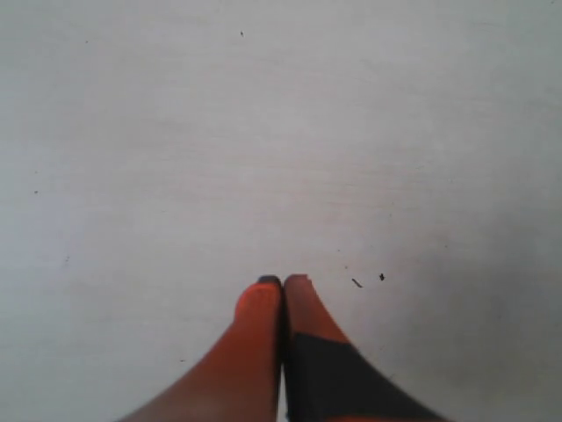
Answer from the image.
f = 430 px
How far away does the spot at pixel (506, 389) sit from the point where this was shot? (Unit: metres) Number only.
0.293
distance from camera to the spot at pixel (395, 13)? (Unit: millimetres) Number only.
297
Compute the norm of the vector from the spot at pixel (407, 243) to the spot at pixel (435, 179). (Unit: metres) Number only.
0.048
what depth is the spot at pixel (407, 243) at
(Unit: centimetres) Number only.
28.5
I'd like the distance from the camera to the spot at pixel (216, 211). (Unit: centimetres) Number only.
25.8
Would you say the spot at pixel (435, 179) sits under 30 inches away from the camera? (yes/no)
yes
